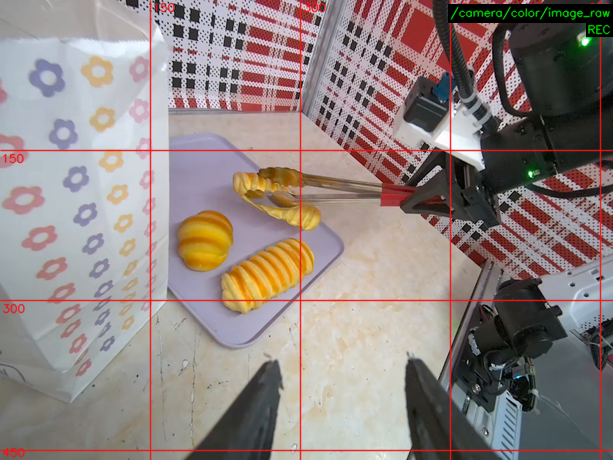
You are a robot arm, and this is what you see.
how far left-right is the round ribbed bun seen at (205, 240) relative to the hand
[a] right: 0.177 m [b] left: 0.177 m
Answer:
b
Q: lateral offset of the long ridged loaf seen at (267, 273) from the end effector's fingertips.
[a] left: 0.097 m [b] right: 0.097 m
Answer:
a
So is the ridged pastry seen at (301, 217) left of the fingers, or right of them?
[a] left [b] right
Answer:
a
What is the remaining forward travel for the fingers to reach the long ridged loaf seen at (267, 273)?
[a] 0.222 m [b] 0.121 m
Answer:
a
